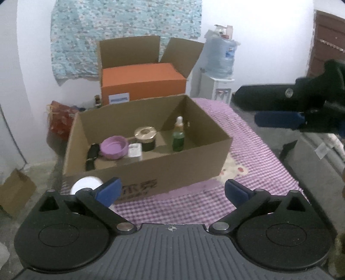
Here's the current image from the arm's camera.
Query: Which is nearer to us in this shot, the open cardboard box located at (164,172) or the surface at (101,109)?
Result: the open cardboard box located at (164,172)
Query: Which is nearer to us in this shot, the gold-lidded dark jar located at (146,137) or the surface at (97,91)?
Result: the gold-lidded dark jar located at (146,137)
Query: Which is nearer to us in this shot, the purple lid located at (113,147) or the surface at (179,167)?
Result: the surface at (179,167)
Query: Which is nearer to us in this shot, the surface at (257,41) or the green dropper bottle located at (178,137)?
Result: the green dropper bottle located at (178,137)
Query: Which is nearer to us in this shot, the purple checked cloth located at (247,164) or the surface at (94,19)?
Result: the purple checked cloth located at (247,164)
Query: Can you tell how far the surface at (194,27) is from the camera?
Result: I'd say 45.7 in.
